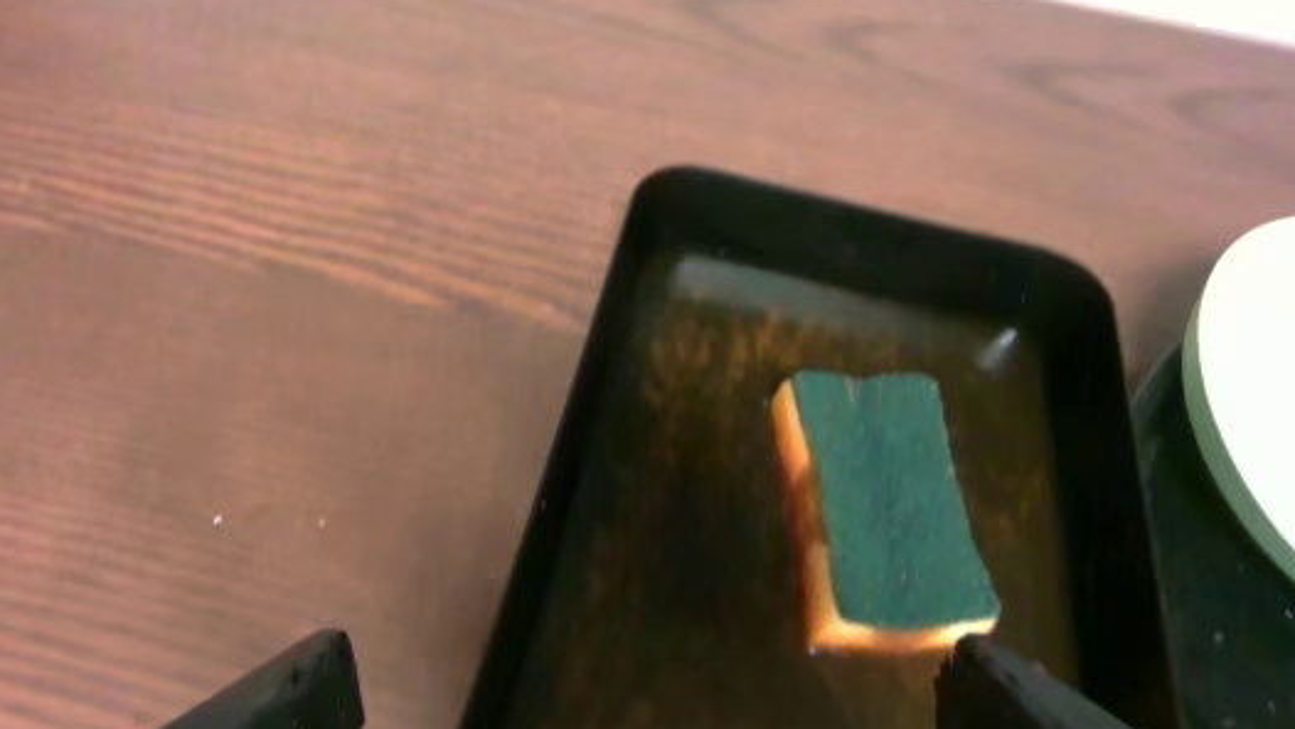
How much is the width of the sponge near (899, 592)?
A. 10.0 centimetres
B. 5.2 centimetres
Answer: B
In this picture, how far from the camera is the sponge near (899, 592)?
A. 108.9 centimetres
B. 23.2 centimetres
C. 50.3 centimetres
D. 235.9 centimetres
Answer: B
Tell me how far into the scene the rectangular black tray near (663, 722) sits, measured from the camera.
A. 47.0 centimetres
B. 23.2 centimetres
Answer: B
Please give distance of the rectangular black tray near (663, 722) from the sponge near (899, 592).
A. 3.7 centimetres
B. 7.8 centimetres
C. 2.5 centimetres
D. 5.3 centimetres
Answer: B
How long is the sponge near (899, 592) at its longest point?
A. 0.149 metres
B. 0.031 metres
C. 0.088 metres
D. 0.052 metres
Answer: C
